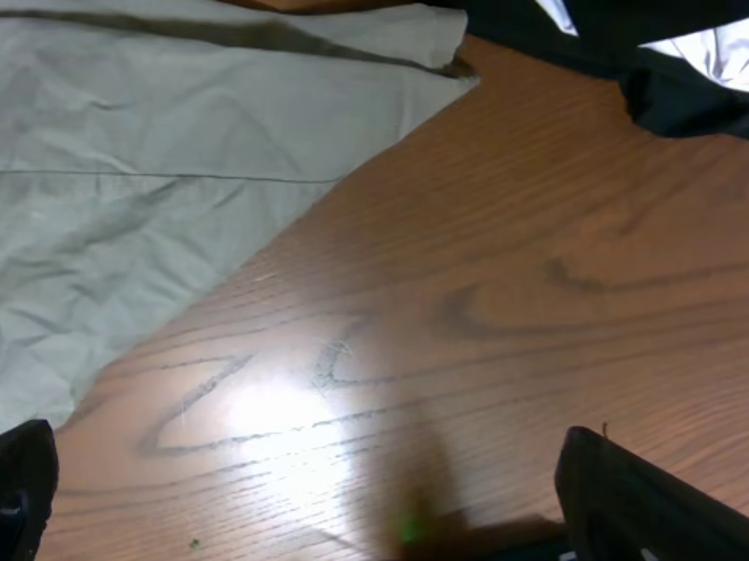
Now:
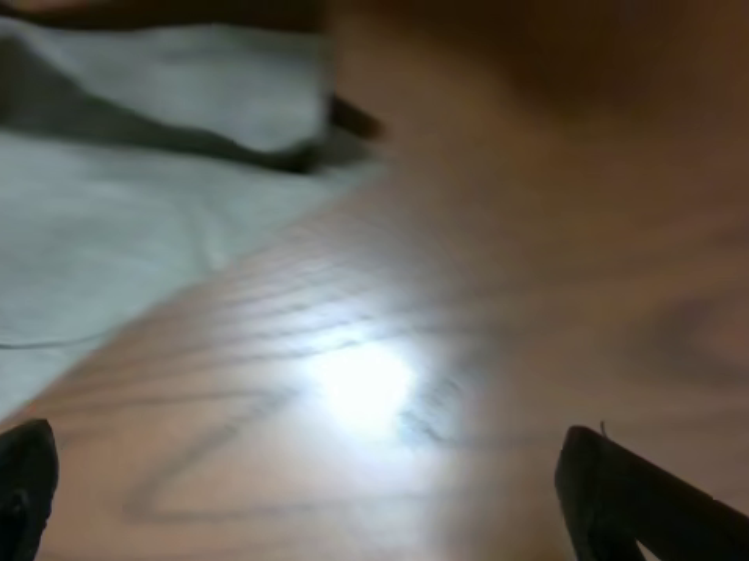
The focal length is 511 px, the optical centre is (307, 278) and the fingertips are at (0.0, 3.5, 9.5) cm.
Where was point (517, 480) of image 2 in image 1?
[387, 405]
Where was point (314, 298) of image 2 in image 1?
[260, 296]
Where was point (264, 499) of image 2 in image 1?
[230, 432]
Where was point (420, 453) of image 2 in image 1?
[326, 391]
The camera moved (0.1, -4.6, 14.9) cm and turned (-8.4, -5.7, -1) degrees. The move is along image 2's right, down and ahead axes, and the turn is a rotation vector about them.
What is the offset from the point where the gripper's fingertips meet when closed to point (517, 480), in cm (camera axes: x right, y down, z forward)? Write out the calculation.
Same point in image 1: (387, 405)
Lens distortion: small
With the camera's turn undone = (387, 405) rotated by (8.4, 5.7, 1) degrees = (436, 331)
Disparity in y = 331 - 480 = -149 px
Pixels from centre = 331 - 278 = 53 px
Depth = (focal length * move down - pixels from centre * move ahead) / disparity = (511 * (-4.6) - 53 * 14.9) / (-149) = (-2350.6 - 789.7) / (-149) = -3140.3 / (-149) = 21.1 cm
Right of the camera = (x - centre x) * depth / focal length = (517 - 307) * 21.1 / 511 = 8.7 cm
Down from the camera = (y - centre y) * depth / focal length = (480 - 278) * 21.1 / 511 = 8.3 cm
From the fingertips = (right, down, depth) - fingertips = (8.7, 8.3, 21.1) - (0.0, 3.5, 9.5) = (8.7, 4.8, 11.6) cm
If I closed now, would that point be between the fingertips? no
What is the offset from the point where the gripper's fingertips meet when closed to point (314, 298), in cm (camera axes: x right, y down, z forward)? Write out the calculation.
Same point in image 1: (260, 296)
Lens distortion: small
With the camera's turn undone = (260, 296) rotated by (8.4, 5.7, 1) degrees = (311, 220)
Disparity in y = 220 - 298 = -78 px
Pixels from centre = 220 - 278 = -58 px
Depth = (focal length * move down - pixels from centre * move ahead) / disparity = (511 * (-4.6) - (-58) * 14.9) / (-78) = (-2350.6 - (-864.2)) / (-78) = -1486.4 / (-78) = 19.1 cm
Right of the camera = (x - centre x) * depth / focal length = (314 - 307) * 19.1 / 511 = 0.3 cm
Down from the camera = (y - centre y) * depth / focal length = (298 - 278) * 19.1 / 511 = 0.7 cm
From the fingertips = (right, down, depth) - fingertips = (0.3, 0.7, 19.1) - (0.0, 3.5, 9.5) = (0.3, -2.8, 9.6) cm
If I closed now, would that point be between the fingertips? no
